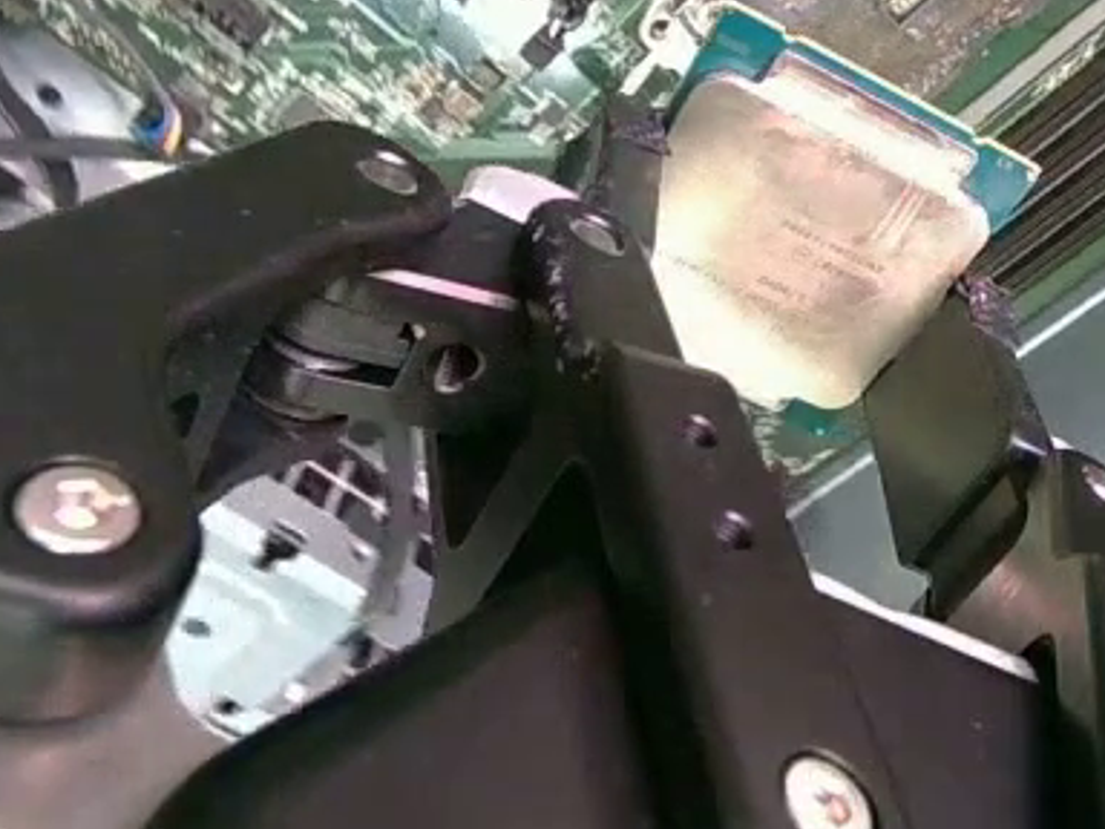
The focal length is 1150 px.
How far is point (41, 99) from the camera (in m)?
0.275
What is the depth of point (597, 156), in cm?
13.0
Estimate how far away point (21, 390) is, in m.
0.064
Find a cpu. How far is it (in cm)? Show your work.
Pixel: (821, 254)
Edge pixels: (662, 153), (934, 304)
Size in pixels = √((934 - 662)² + (304 - 153)²) = 311 px
Physical size ≈ 4.1 cm
Distance = focal length · physical size / size in pixels = 1150 · 4.1 / 311 = 15.2 cm
